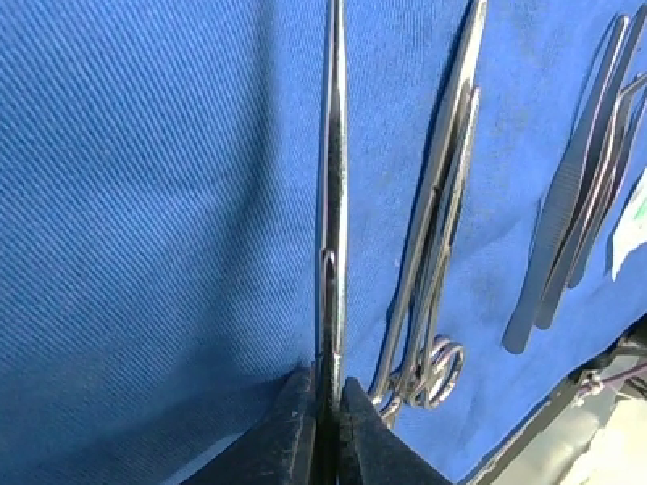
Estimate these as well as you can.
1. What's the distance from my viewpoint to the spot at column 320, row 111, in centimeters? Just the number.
11.4
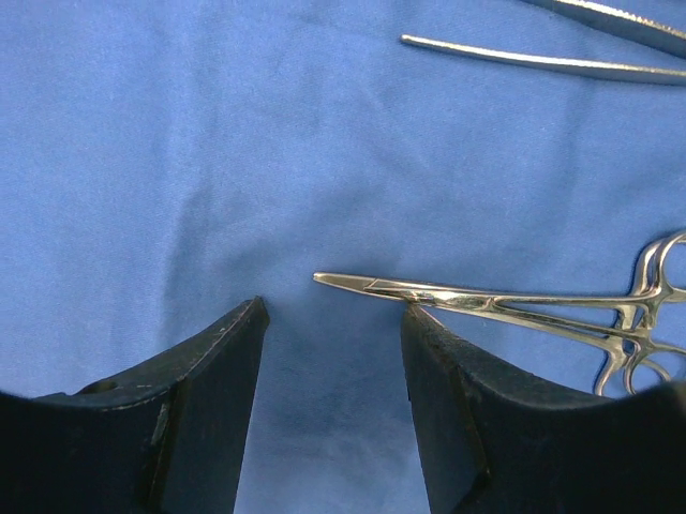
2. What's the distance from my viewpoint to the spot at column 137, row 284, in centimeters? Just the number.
14.2
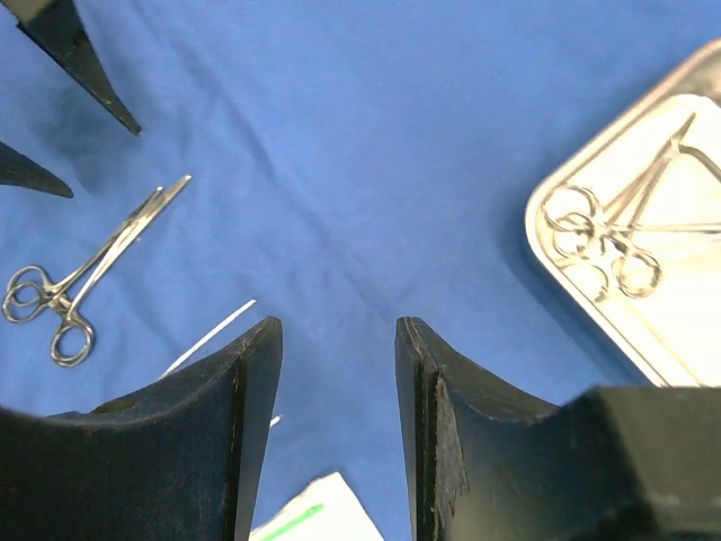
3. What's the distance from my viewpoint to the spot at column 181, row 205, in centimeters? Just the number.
27.8
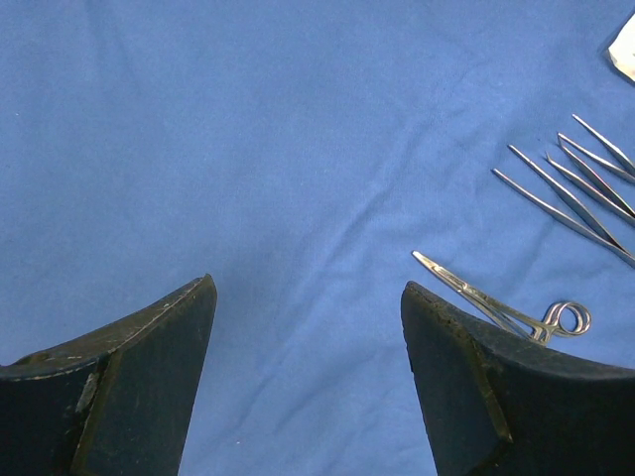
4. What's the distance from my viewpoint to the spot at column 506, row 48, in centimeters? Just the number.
25.2
